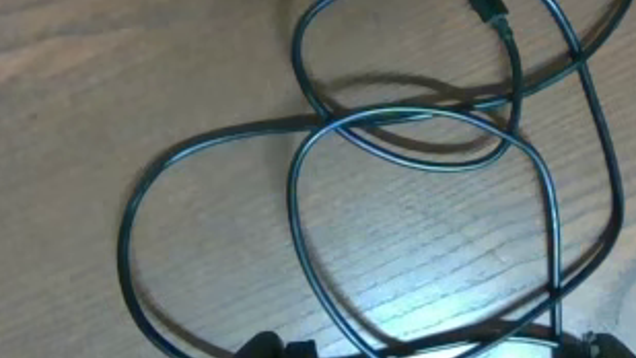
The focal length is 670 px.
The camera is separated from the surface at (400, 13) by 29.9 centimeters.
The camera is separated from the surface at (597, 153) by 29.8 centimeters.
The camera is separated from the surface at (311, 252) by 30.5 centimeters.
